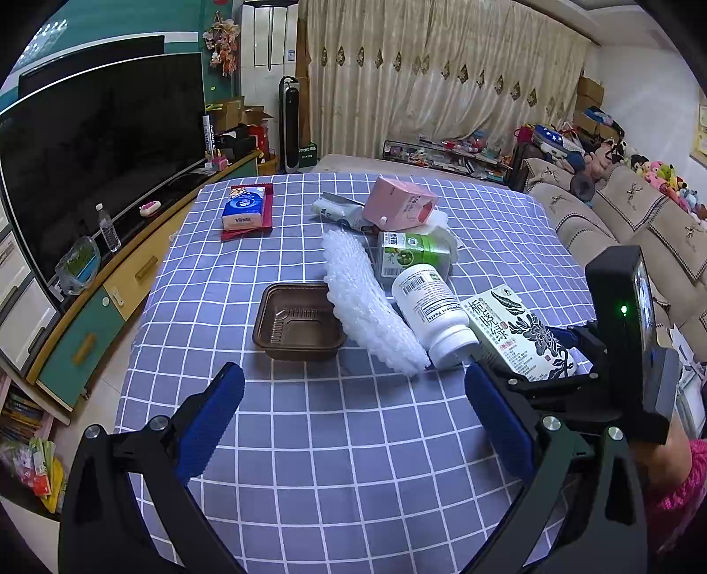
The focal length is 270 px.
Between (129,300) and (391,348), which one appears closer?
(391,348)

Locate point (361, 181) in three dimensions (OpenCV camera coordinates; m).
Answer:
(0.017, -0.181, 0.422)

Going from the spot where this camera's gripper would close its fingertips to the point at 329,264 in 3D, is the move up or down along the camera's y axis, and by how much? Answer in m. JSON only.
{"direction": "up", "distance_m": 0.054}

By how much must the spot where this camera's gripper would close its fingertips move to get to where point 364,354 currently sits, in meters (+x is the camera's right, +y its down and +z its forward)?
(0.011, 0.016, 0.085)

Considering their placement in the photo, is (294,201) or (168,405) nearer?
(168,405)

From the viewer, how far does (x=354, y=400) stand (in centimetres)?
18.6

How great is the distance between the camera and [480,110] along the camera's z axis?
80.74 inches

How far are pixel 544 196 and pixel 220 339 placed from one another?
2129mm

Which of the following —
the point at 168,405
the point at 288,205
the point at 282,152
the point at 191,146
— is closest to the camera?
the point at 168,405

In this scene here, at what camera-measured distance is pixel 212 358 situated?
199 millimetres

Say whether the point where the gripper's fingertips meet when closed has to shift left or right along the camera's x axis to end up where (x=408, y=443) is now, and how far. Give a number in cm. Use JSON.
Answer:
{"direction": "right", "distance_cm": 4.0}

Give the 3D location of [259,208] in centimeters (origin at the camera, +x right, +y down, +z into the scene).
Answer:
(-11.8, -10.7, 32.5)

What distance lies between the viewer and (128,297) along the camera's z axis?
36.37 inches

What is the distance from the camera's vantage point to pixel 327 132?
246.3 centimetres

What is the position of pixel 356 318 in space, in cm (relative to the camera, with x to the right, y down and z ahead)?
(0.3, 1.6, 16.1)

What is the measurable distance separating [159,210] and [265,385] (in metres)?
1.345

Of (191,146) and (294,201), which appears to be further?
(191,146)

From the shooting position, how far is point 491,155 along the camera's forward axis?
2178 millimetres

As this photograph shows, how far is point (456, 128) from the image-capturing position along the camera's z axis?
2.277 m

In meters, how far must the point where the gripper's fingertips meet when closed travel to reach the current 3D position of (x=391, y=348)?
0.050

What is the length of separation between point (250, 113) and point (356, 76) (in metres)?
1.144

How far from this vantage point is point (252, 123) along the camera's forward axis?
5.795 feet

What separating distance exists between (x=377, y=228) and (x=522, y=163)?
7.871ft

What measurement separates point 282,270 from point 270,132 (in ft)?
7.547

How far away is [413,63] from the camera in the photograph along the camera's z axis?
187.6 centimetres

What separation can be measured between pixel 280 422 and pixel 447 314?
0.144 m

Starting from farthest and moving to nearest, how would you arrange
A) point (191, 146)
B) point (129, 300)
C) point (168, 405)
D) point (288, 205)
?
point (191, 146), point (129, 300), point (288, 205), point (168, 405)
